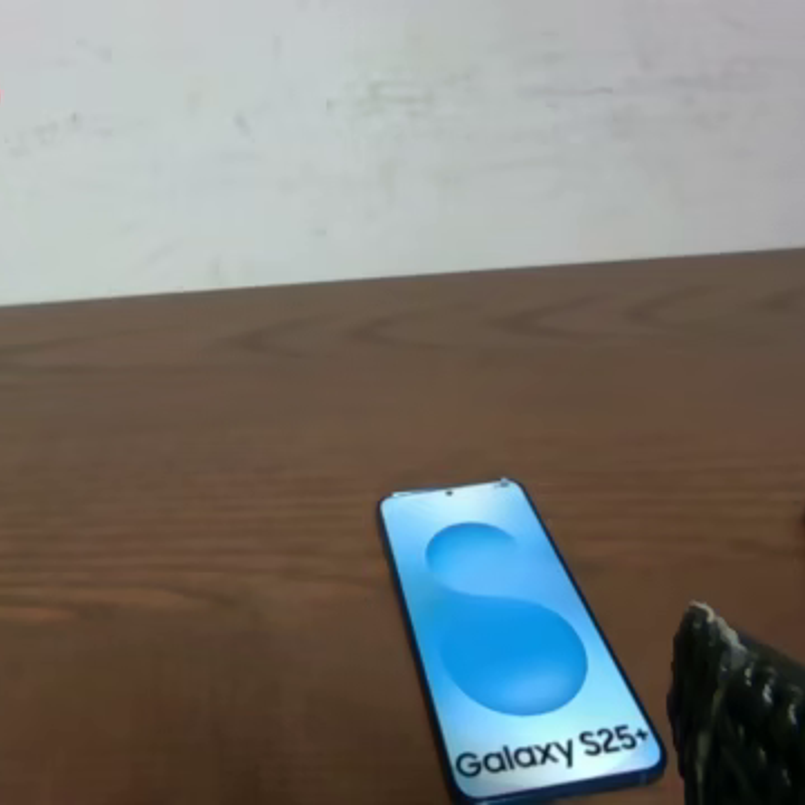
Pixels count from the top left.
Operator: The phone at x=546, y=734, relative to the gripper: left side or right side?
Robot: Right
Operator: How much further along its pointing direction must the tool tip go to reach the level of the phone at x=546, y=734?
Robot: 10.7 cm
